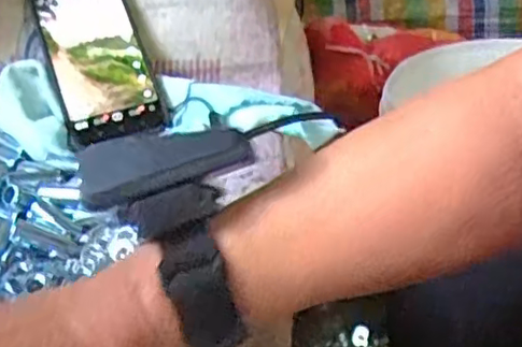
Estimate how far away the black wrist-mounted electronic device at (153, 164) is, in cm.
27.0
